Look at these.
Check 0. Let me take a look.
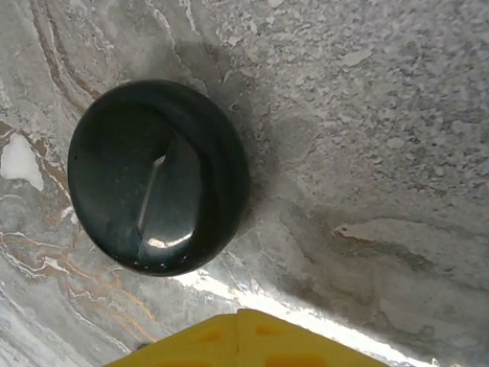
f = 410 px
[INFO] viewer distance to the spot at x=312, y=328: 4 in
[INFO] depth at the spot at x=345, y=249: 4 in
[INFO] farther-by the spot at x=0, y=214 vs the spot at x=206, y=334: 3 in
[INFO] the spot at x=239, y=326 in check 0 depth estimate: 3 in
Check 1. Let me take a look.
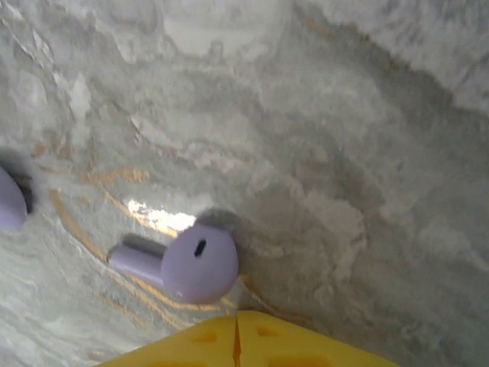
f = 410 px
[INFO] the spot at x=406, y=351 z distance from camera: 3 in
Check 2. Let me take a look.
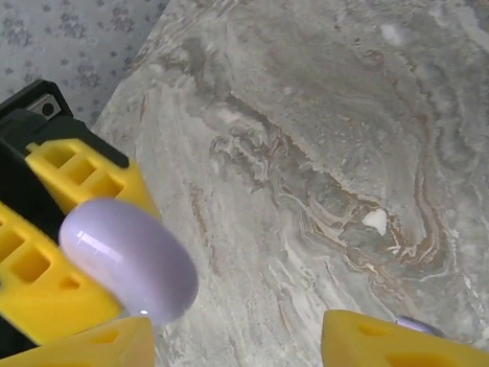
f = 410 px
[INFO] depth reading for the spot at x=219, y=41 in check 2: 22 in
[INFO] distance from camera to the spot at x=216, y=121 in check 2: 19 in
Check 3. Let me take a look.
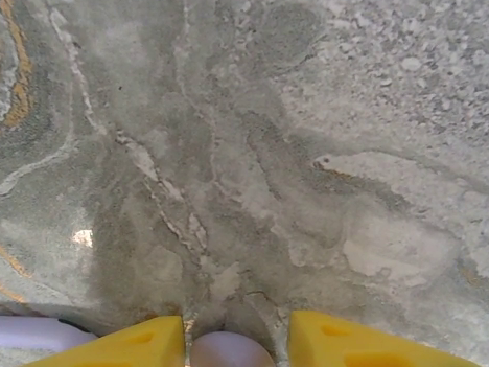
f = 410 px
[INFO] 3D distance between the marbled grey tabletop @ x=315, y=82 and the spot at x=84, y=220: 2 in
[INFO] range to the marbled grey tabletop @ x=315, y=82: 3 in
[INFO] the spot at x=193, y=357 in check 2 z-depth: 15 in
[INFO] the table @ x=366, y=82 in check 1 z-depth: 3 in
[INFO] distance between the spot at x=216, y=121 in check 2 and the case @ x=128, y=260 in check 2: 15 in
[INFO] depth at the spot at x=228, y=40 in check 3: 3 in
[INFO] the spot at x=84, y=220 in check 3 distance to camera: 3 in
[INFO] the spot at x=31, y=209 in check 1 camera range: 4 in
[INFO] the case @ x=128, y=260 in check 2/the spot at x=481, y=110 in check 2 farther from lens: the spot at x=481, y=110 in check 2
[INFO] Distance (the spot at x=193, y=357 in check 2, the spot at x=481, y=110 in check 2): 13 in
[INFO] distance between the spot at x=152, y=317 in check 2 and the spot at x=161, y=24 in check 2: 25 in
